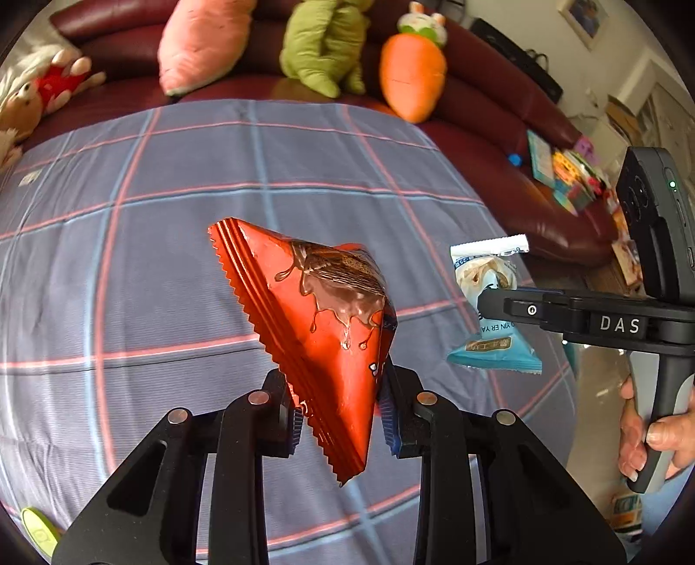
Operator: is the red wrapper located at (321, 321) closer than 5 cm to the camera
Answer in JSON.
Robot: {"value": false}
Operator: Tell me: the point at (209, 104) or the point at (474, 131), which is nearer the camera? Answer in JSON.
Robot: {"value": "point at (209, 104)"}
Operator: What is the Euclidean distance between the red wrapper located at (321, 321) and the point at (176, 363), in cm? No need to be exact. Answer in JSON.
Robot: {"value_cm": 14}
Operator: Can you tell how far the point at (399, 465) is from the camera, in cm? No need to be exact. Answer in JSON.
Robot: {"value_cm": 17}
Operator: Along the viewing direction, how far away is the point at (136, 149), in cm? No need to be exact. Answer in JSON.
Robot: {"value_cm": 24}
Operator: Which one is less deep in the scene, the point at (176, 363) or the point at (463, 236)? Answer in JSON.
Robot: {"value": "point at (176, 363)"}
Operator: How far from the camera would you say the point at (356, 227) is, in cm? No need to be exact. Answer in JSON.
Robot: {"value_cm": 28}
